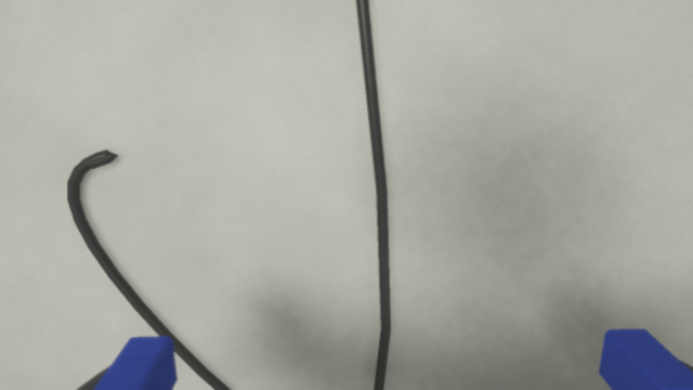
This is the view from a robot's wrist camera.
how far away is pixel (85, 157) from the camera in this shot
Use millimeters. 140 millimeters
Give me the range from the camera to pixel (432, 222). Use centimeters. 14.8 centimeters
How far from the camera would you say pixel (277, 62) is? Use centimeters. 13.3 centimeters
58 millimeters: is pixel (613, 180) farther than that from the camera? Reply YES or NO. YES
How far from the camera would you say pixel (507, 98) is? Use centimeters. 13.7 centimeters
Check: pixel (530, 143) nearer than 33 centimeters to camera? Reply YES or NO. YES
